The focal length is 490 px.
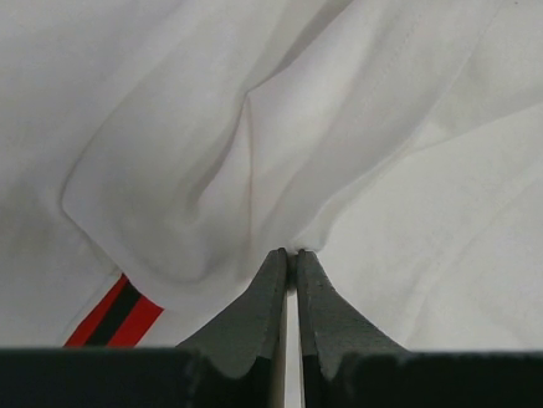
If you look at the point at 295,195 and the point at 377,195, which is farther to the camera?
the point at 377,195

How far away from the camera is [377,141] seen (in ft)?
0.510

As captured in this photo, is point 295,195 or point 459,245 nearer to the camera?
point 295,195

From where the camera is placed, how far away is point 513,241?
0.658 ft

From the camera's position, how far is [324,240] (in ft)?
0.527

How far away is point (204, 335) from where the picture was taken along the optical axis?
3.37 inches

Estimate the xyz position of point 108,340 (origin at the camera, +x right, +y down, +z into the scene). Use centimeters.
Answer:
(-5.9, 4.9, 17.9)

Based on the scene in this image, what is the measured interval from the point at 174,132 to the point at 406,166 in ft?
0.286

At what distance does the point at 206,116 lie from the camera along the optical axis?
0.167 metres

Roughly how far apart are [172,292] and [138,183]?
39 mm

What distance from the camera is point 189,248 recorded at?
0.169 meters

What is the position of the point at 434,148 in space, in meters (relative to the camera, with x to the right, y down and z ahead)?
(0.063, -0.021, 0.185)

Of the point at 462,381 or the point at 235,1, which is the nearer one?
the point at 462,381

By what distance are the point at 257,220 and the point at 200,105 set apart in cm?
4.3

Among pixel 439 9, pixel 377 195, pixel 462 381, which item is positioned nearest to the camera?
pixel 462 381

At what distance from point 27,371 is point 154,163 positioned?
0.451 ft

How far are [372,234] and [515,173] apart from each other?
0.214 feet

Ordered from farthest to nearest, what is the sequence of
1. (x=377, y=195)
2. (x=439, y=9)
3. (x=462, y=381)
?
(x=377, y=195) → (x=439, y=9) → (x=462, y=381)

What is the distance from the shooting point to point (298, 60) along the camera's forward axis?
158 millimetres

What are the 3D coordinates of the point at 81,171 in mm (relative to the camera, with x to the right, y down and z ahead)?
(-63, -11, 165)

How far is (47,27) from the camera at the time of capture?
155 millimetres

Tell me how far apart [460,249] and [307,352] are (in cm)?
13.9

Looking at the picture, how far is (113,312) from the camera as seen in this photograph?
0.579 ft
